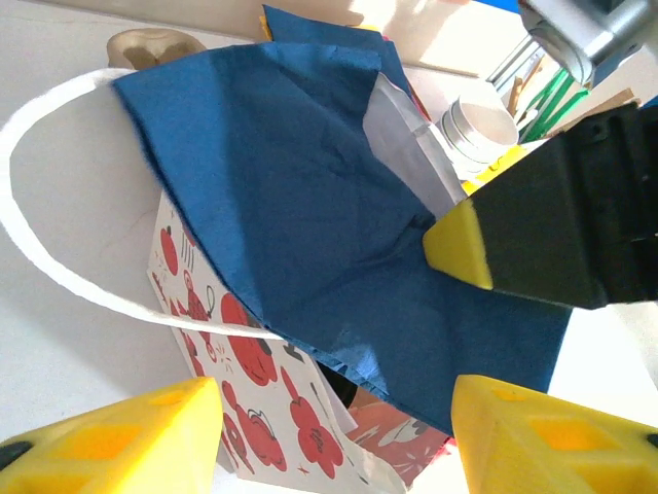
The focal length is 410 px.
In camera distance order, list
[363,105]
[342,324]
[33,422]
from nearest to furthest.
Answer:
[342,324] → [363,105] → [33,422]

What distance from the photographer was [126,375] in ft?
1.14

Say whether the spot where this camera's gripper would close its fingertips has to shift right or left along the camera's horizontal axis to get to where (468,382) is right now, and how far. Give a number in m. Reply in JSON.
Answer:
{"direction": "right", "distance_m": 0.028}

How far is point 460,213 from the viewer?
0.15m

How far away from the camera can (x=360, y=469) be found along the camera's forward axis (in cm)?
16.2

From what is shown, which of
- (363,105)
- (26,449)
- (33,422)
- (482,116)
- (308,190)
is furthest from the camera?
(482,116)

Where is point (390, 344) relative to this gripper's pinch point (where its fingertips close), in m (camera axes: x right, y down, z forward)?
(0.022, 0.003, 0.065)

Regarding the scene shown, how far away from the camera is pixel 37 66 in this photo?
44.5 cm

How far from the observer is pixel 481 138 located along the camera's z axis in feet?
1.49

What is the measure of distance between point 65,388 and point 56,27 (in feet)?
1.38

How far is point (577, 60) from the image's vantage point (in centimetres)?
15.0

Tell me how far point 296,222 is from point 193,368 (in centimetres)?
24.5

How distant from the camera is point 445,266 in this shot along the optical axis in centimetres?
17.0

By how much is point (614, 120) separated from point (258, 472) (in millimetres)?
294

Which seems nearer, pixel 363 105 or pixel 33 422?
pixel 363 105

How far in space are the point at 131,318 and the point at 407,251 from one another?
0.961 feet

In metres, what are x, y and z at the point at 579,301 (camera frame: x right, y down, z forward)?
(0.080, 0.017, 0.128)

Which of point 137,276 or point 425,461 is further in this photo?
point 137,276

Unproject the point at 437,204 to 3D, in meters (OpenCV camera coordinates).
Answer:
(0.065, -0.025, 0.242)

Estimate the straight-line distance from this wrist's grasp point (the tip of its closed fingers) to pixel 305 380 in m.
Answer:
0.09

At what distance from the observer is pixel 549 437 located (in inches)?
2.78

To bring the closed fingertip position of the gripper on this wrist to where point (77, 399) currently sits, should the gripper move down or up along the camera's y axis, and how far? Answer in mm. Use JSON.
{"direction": "down", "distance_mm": 90}

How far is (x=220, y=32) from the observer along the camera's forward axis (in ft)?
1.99

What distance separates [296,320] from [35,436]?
0.308 feet

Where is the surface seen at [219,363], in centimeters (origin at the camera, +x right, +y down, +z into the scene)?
(-7.5, 7.9, 27.3)

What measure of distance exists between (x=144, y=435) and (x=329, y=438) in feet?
0.41
